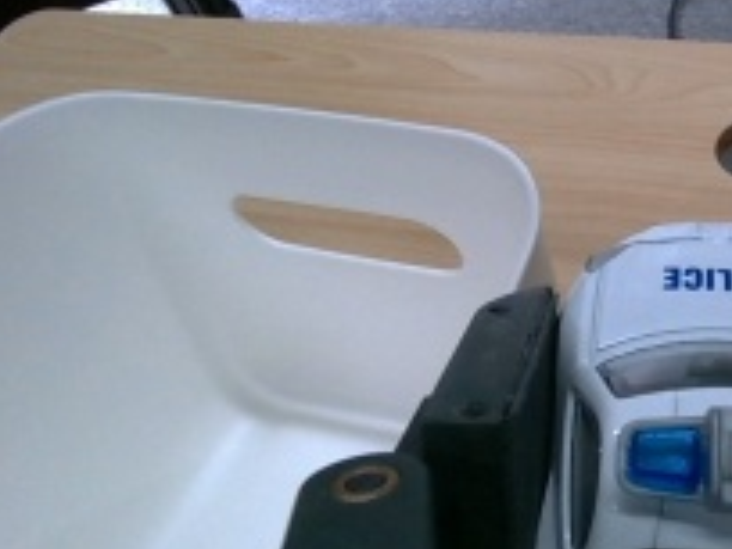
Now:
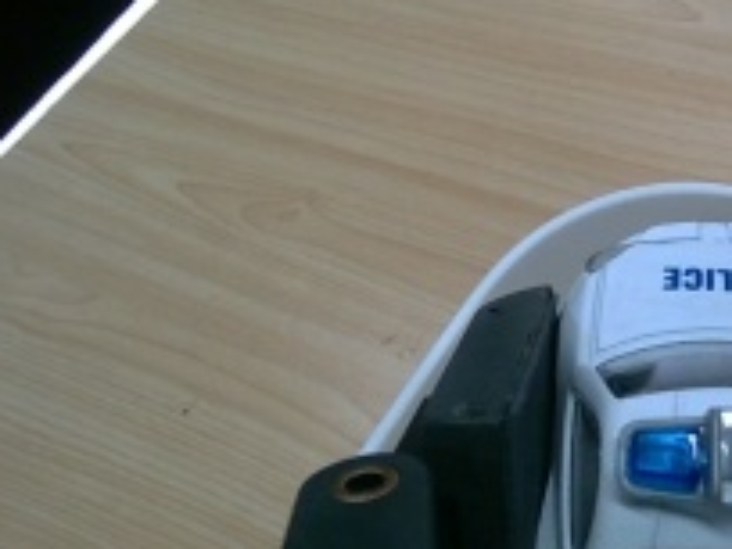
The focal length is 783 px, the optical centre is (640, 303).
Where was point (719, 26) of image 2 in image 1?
[369, 70]
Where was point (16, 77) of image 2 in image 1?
out of view
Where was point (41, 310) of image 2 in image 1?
out of view
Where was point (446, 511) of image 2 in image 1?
on the gripper
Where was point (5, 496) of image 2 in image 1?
out of view
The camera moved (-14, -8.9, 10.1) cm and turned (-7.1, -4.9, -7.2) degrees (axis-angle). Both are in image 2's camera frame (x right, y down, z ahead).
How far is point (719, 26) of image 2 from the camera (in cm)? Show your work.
Match in image 1: (369, 70)
Lens distortion: small
Corrected for the turn = (369, 70) rotated by (7.1, 4.9, 7.2) degrees = (469, -62)
Shift in x = 469 - 719 = -250 px
Pixels from centre = 469 - 640 = -171 px
Depth = (focal length * move right - pixels from centre * move ahead) / shift = (783 * (-14) - (-171) * 10.1) / (-250) = (-10962 - (-1727.1)) / (-250) = -9234.9 / (-250) = 36.9 cm
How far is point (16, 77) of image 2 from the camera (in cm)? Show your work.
Match in image 1: out of view, so can't triangulate
Depth: about 100.7 cm
